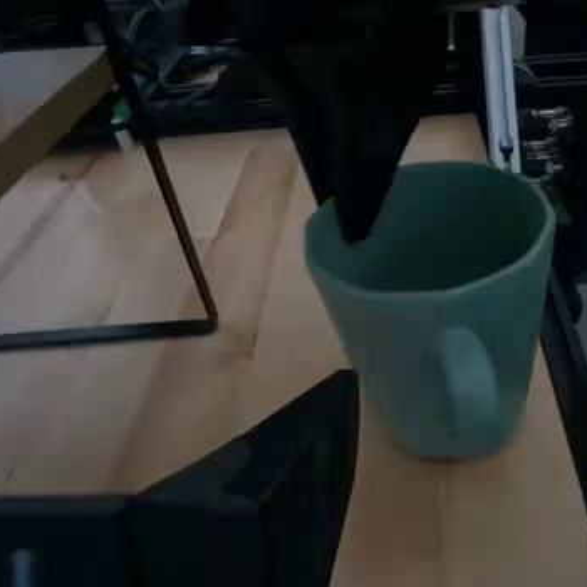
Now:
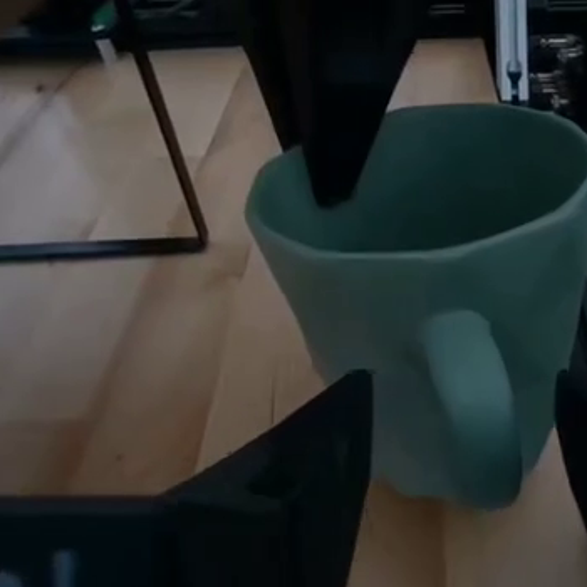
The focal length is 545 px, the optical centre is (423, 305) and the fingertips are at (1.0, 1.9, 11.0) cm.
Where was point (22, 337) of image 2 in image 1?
[41, 423]
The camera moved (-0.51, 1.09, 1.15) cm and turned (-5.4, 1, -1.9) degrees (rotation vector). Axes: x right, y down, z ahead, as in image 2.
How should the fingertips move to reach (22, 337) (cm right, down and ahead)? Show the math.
Same point in image 1: (41, 423)
Lens distortion: small
Without the rotation = (41, 423) rotated by (5.4, -1, 1.9) degrees = (30, 359)
Parallax in y = 359 − 337 = 22 px
Pixels from centre = 359 − 305 = 54 px
Depth = (focal length × move down − pixels from centre × move ahead) / parallax = (545 × 1.09 − 54 × 1.15) / 22 = (594.05 − 62.1) / 22 = 531.95 / 22 = 24.2 cm
Right of the camera ≈ -18.0 cm
Down from the camera ≈ 1.5 cm
From the fingertips = (right, down, depth) − fingertips = (-18.0, 1.5, 24.2) − (1.0, 1.9, 11.0) = (-19.0, -0.4, 13.2) cm
If I closed now, would that point be between the fingertips? no
